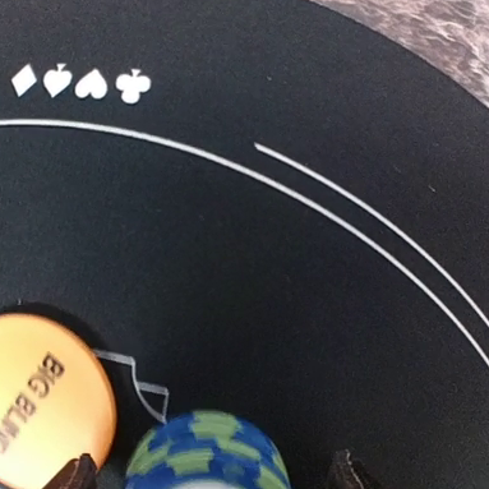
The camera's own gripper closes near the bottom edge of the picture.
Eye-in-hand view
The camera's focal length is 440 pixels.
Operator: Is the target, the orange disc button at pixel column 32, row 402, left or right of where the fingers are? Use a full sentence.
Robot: Compared with the jaws, the orange disc button at pixel column 32, row 402 is off to the left.
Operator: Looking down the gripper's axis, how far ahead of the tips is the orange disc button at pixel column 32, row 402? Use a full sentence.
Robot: The along-axis distance from the fingertips to the orange disc button at pixel column 32, row 402 works out to 0.013 m.
